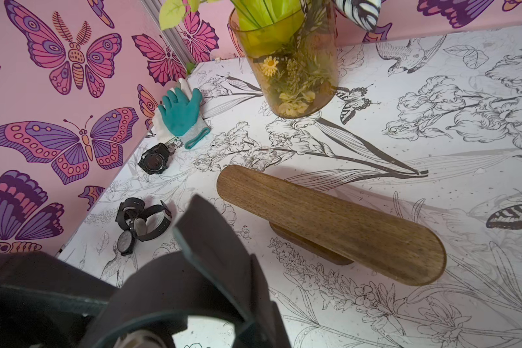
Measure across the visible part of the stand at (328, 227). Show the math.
Actual span ≈ 24.5 cm
Edge pixels: (217, 191), (445, 266)
Apparent span = √((445 − 217)² + (266 − 191)²) = 240 px
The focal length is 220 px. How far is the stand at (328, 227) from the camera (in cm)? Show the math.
Distance from the camera = focal length × actual span / apparent span = 220 × 24.5 / 240 = 22.5 cm
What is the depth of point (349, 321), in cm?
24.4
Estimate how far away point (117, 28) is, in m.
0.59
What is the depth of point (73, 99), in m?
0.54
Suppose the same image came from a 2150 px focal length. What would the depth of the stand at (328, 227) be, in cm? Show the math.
Distance from the camera = focal length × actual span / apparent span = 2150 × 24.5 / 240 = 219.5 cm
